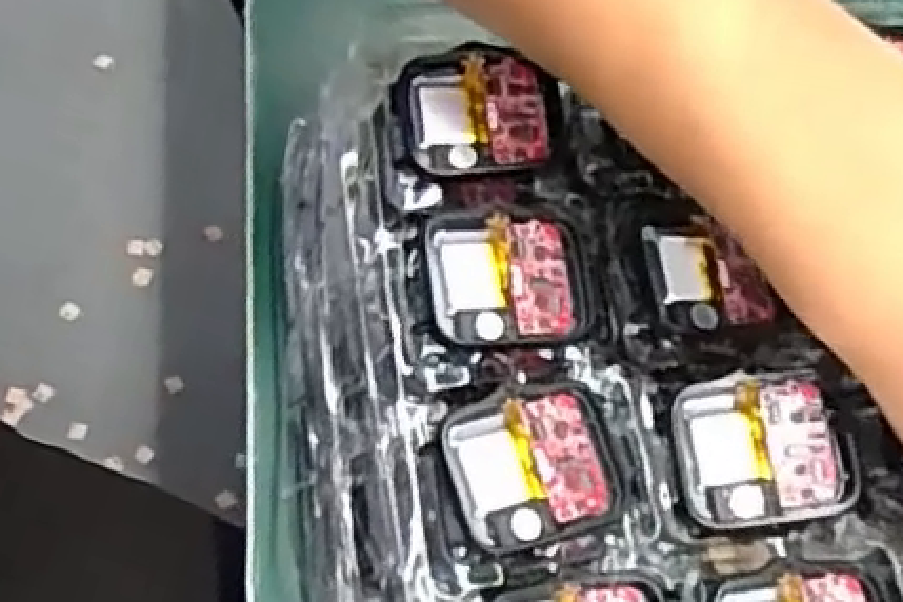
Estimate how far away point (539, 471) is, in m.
0.293
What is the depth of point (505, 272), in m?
0.310
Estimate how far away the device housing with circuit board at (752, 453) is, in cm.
30.3
